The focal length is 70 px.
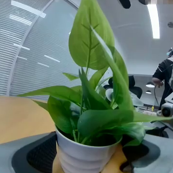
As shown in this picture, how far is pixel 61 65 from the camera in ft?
3.330

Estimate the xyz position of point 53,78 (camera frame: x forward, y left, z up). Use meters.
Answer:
(0.944, 0.438, 0.116)

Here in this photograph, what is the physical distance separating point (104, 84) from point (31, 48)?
1653mm

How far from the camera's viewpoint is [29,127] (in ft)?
0.642

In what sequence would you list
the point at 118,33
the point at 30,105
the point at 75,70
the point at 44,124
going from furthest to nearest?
the point at 118,33 > the point at 75,70 > the point at 30,105 > the point at 44,124

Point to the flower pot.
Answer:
(80, 156)

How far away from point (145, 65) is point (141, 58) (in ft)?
1.227

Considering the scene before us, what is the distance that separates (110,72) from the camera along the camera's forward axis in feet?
6.681

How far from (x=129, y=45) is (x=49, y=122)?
3.906 m

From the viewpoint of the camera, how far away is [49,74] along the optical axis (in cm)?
89.9

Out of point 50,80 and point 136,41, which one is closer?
point 50,80

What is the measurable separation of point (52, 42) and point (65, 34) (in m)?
0.274

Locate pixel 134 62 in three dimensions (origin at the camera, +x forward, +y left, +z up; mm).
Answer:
(2896, -2149, 1154)

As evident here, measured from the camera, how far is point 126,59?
3134mm

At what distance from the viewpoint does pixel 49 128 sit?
0.749ft

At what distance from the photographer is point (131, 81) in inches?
30.57

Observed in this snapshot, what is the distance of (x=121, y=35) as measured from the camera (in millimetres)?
2457

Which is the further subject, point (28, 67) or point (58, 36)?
point (58, 36)
